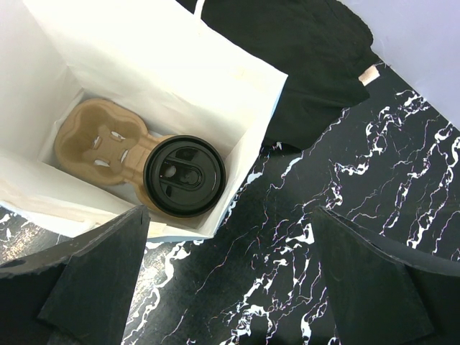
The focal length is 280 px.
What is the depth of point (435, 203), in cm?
49.9
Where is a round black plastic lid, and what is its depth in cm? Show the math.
Pixel: (184, 169)
Opposite edges: (184, 136), (184, 216)
Size in pixels = 216 - 136 = 80 px
Real size ~ 8.6 cm
Depth = focal length * real size / size in pixels = 280 * 8.6 / 80 = 30.1 cm
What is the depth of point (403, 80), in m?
0.532
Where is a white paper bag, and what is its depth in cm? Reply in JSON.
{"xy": [144, 55], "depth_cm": 24.2}
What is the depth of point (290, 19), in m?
0.431
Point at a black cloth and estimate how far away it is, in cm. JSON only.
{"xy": [313, 39], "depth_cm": 43.3}
